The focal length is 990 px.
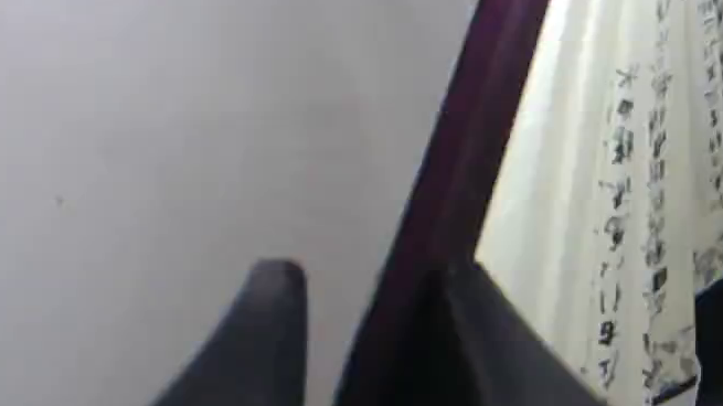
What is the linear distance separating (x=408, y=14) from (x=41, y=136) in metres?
0.27

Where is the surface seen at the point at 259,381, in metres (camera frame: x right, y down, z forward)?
(-0.009, 0.015, 0.089)

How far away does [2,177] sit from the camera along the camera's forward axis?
26.6cm

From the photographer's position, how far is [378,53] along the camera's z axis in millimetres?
469

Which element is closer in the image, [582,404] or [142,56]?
[582,404]

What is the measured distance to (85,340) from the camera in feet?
0.92

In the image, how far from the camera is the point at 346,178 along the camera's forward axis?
1.380 ft

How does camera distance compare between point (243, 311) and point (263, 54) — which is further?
point (263, 54)

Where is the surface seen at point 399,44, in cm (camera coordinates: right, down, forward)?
(1.9, -7.9, 49.2)

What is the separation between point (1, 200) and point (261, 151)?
0.12 m

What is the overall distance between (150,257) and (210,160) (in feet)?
0.16

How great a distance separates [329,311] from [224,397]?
0.30 m

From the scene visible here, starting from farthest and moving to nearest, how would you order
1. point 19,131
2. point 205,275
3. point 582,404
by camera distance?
point 205,275
point 19,131
point 582,404

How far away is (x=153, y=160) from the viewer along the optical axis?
31.9cm

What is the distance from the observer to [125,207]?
303 mm

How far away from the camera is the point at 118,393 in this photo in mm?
287

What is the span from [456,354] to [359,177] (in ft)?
1.10

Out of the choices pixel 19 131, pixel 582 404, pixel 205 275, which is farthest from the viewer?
pixel 205 275

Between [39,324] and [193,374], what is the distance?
0.628ft

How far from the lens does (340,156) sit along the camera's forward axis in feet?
1.38

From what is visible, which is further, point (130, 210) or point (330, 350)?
point (330, 350)

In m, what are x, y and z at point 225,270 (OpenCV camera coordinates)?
(-0.046, 0.023, 0.339)

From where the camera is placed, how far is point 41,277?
0.27m
